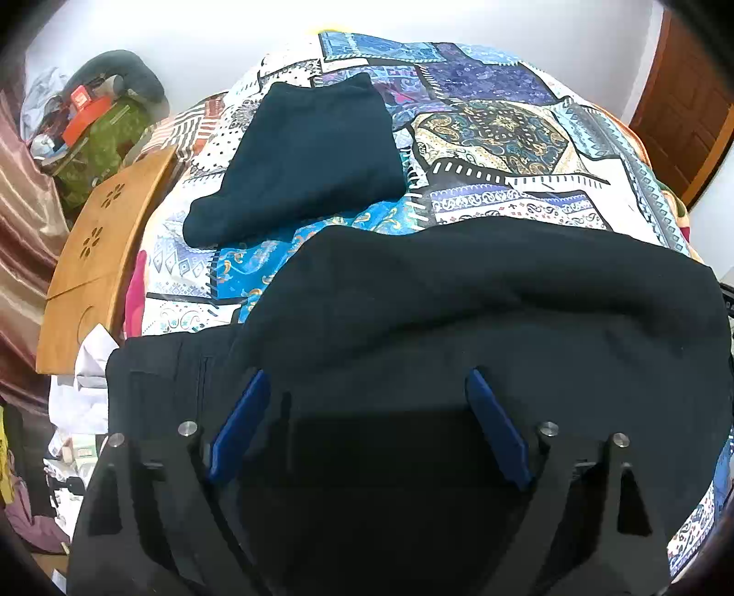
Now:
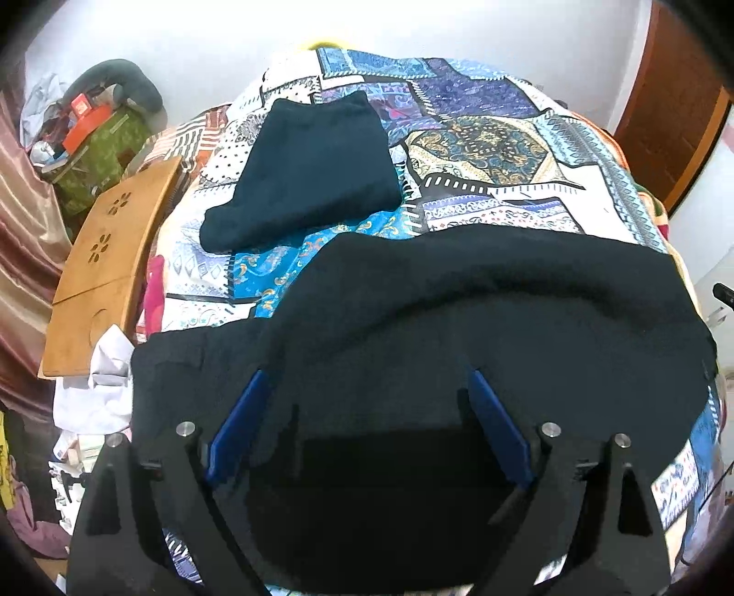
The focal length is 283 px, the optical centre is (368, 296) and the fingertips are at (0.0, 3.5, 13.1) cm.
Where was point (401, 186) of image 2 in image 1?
[405, 173]
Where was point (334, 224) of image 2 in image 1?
[330, 216]
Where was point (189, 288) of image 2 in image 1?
[170, 287]
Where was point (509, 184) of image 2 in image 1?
[529, 174]
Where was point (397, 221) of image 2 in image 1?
[399, 213]
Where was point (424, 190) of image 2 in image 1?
[432, 178]
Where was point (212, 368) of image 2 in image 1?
[191, 375]
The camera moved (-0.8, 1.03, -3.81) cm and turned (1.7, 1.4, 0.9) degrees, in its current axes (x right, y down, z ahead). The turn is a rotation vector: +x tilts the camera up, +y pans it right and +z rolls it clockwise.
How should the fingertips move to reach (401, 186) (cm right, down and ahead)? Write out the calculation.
Match in image 1: (405, 173)
Lens distortion: small
Corrected for the turn = (405, 173) rotated by (-1.7, -1.4, -0.9) degrees = (396, 183)
Disparity in x = 396 - 401 = -5 px, too small to triangulate
Depth by eye ≈ 28.1 cm
Right of the camera ≈ 3.5 cm
Down from the camera ≈ -11.6 cm
Offset = (right, down, depth) - fingertips = (3.5, -11.6, 28.1) - (0.0, 3.5, 13.1) = (3.5, -15.1, 15.0) cm
Between the fingers? no
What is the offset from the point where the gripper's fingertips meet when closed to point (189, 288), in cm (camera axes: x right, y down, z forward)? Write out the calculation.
Match in image 1: (170, 287)
Lens distortion: too large to triangulate
Depth by eye ≈ 27.8 cm
Right of the camera ≈ -20.5 cm
Down from the camera ≈ -1.0 cm
Offset = (right, down, depth) - fingertips = (-20.5, -1.0, 27.8) - (0.0, 3.5, 13.1) = (-20.5, -4.5, 14.7) cm
Between the fingers? no
